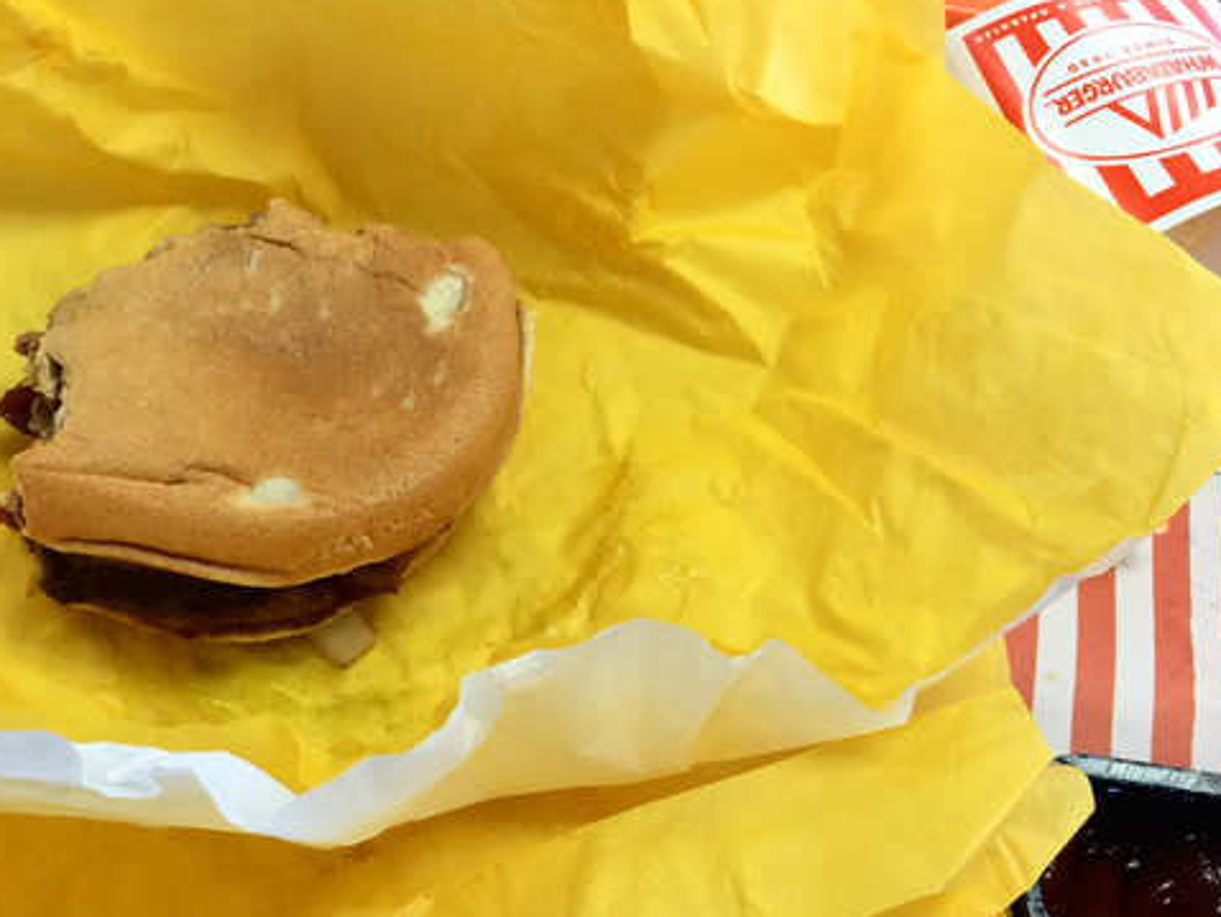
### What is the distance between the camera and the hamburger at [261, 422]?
42.7 cm

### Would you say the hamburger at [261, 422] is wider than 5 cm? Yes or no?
yes

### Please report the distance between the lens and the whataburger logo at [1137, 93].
44.6 cm

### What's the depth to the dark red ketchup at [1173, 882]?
40.7 cm

